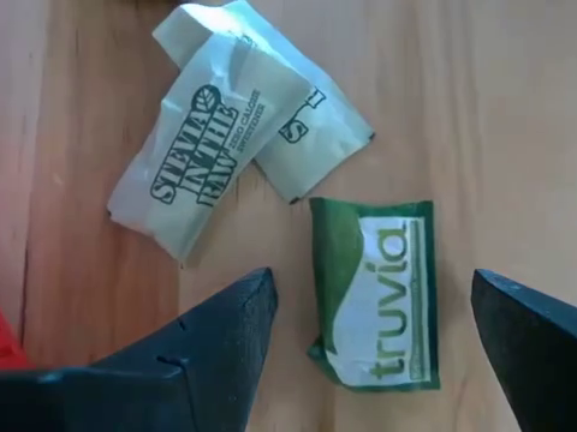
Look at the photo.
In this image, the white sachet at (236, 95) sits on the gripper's left.
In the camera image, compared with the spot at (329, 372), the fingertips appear higher.
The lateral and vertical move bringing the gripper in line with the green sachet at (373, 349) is 2 millimeters left and 15 millimeters down.
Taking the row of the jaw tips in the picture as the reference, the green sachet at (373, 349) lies below it.
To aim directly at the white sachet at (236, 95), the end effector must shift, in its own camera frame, up.
